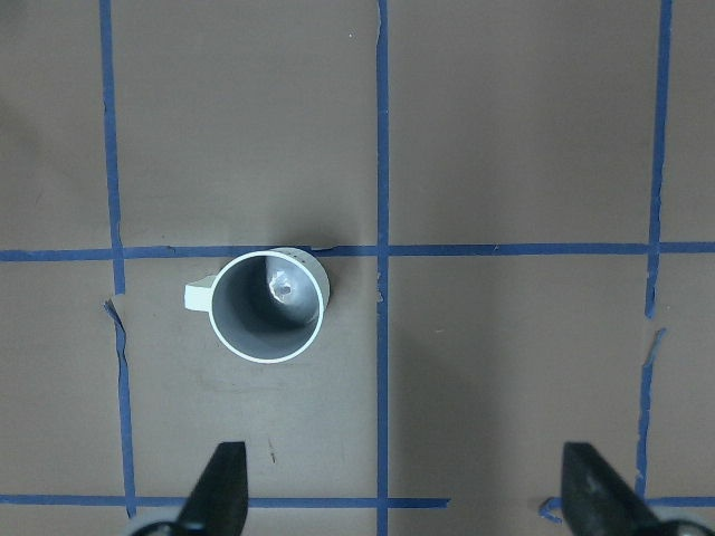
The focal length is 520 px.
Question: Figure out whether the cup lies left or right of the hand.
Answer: left

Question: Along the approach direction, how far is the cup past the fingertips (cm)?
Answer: about 30.9 cm

